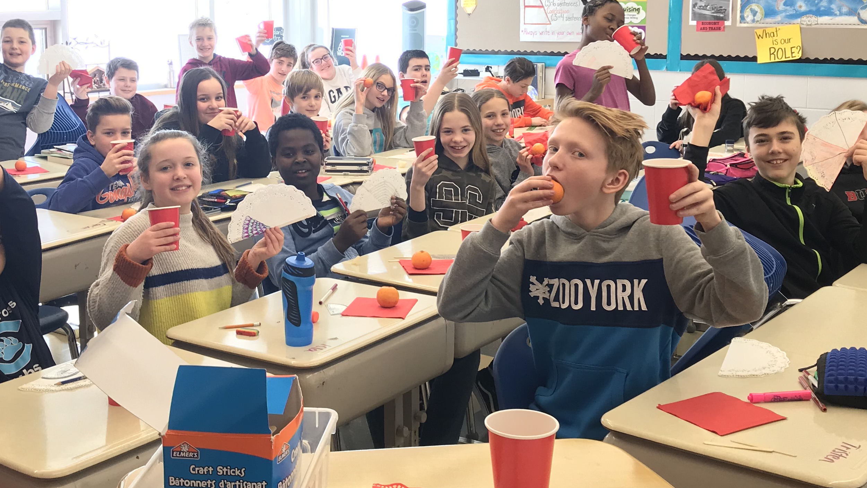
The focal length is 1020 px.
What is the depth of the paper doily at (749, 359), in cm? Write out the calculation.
Endpoints: (721, 364), (789, 363)
Real size ≈ 14.8 cm
Apparent size = sqrt((789 - 721)^2 + (364 - 363)^2) = 68 px
Distance = focal length * real size / apparent size = 1020 * 14.8 / 68 = 222.0 cm
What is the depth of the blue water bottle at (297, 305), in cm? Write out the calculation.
Endpoints: (297, 253), (297, 346)
Real size ≈ 22.4 cm
Apparent size = 346 - 253 = 93 px
Distance = focal length * real size / apparent size = 1020 * 22.4 / 93 = 245.7 cm
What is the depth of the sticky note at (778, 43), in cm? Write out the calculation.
Endpoints: (755, 44), (802, 44)
Real size ≈ 32.2 cm
Apparent size = 802 - 755 = 47 px
Distance = focal length * real size / apparent size = 1020 * 32.2 / 47 = 698.8 cm
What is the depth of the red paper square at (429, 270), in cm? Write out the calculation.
Endpoints: (398, 260), (453, 260)
Real size ≈ 17.4 cm
Apparent size = 453 - 398 = 55 px
Distance = focal length * real size / apparent size = 1020 * 17.4 / 55 = 322.7 cm
